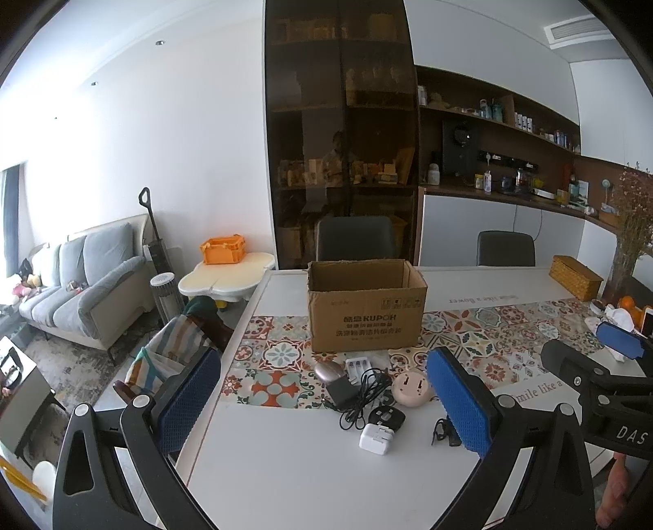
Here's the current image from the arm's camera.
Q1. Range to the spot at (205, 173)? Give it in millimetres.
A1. 1593mm

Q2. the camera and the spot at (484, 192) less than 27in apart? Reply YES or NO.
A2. NO

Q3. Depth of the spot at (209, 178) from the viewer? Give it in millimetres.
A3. 1613mm

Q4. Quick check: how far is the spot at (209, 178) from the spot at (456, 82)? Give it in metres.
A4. 1.898m

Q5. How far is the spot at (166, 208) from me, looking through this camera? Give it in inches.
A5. 66.9in

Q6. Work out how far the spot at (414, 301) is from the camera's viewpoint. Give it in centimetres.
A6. 45.8cm

